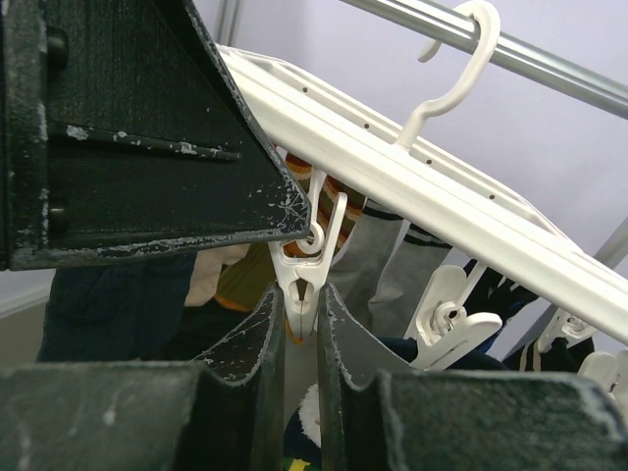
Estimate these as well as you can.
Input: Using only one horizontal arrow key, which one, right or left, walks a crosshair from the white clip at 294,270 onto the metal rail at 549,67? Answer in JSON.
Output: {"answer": "right"}
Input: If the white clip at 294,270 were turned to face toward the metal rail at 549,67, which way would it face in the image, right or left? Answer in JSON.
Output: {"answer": "right"}
